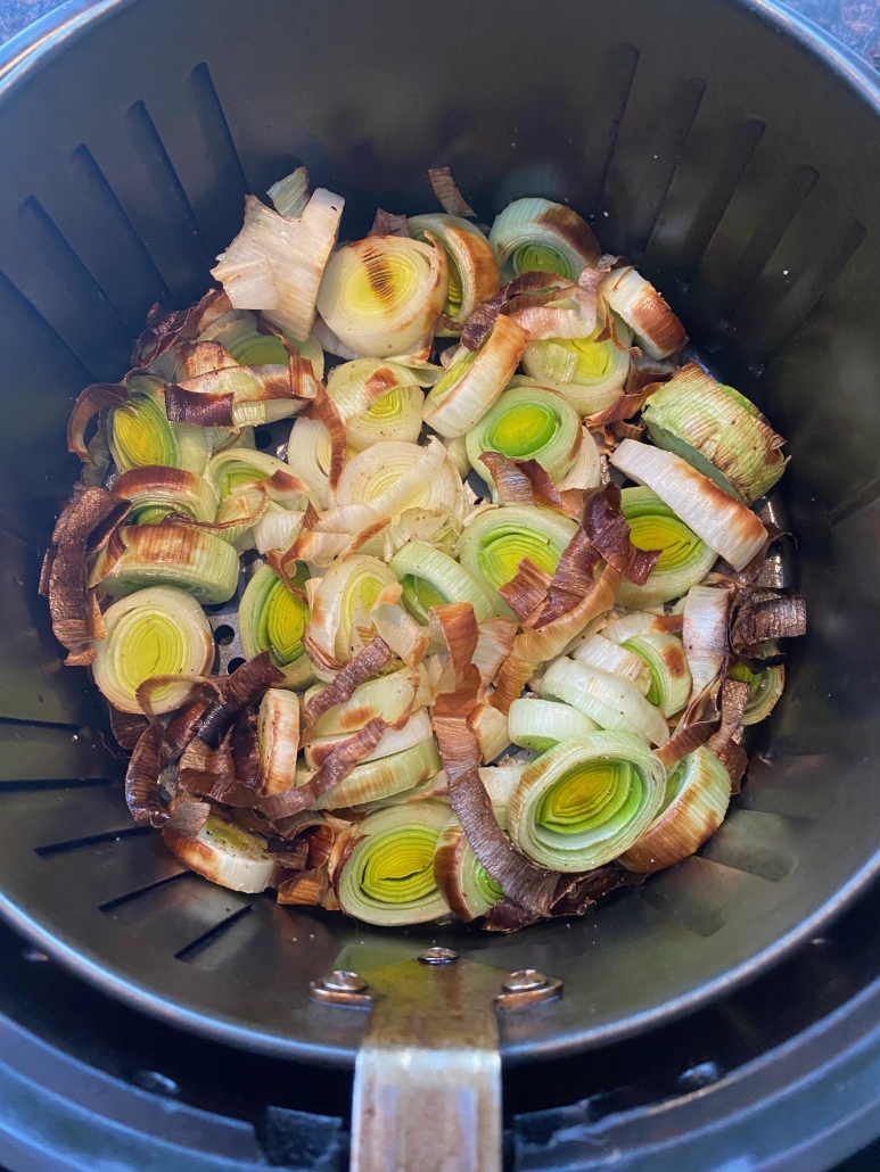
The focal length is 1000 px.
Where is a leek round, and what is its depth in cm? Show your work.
Location: (585, 801)
Edge pixels: (515, 844), (655, 757)
Size in the image = √((655 − 515)² + (844 − 757)²) = 165 px
True size ≈ 3.6 cm
Depth = focal length × true size ÷ size in the image = 1000 × 3.6 ÷ 165 = 21.8 cm
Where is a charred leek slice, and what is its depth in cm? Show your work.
Location: (695, 501)
Edge pixels: (621, 443), (758, 551)
Size in the image = √((758 − 621)² + (551 − 443)²) = 174 px
True size ≈ 4.2 cm
Depth = focal length × true size ÷ size in the image = 1000 × 4.2 ÷ 174 = 24.1 cm
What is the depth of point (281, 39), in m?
0.221
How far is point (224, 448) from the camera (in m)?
0.260
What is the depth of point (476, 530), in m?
0.245
